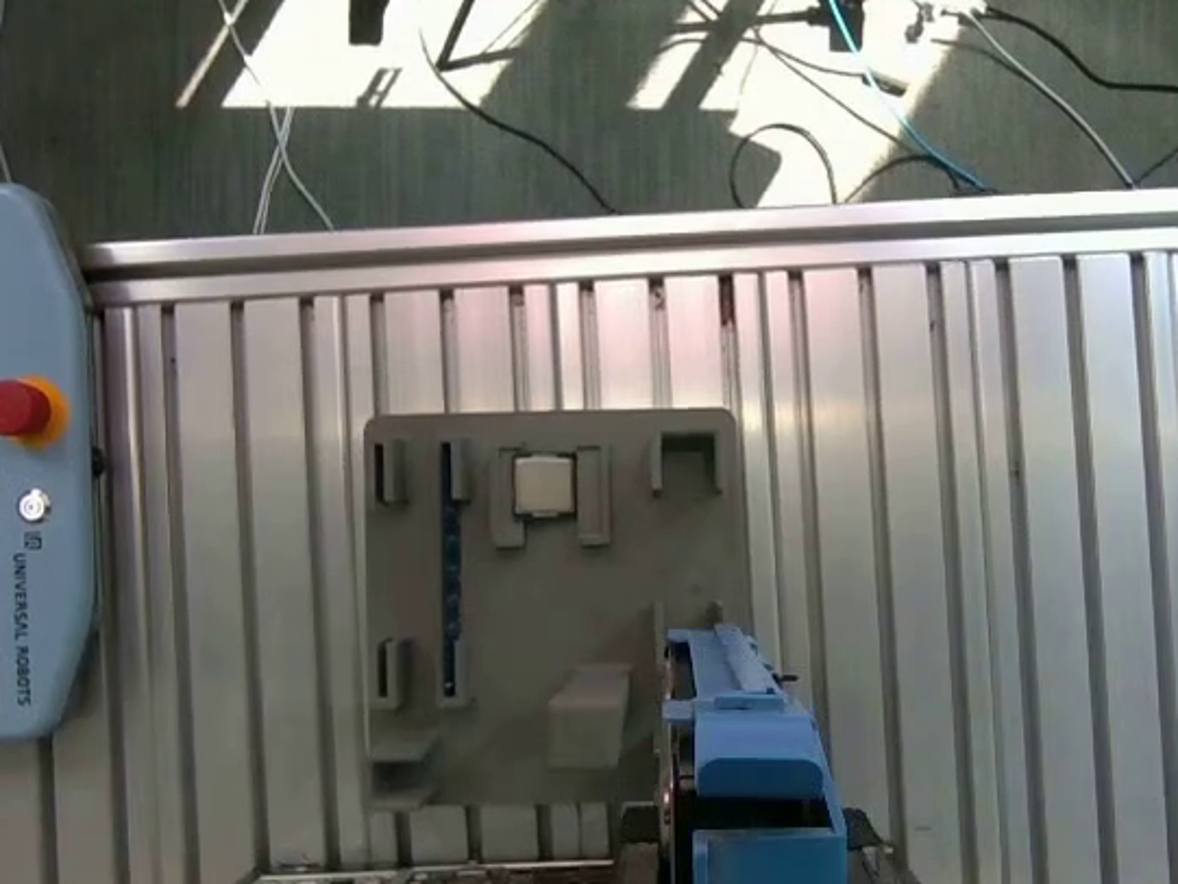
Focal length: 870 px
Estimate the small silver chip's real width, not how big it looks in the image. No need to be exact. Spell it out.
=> three centimetres
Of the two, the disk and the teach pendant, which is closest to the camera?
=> the disk
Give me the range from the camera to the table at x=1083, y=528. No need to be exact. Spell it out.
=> forty-nine centimetres
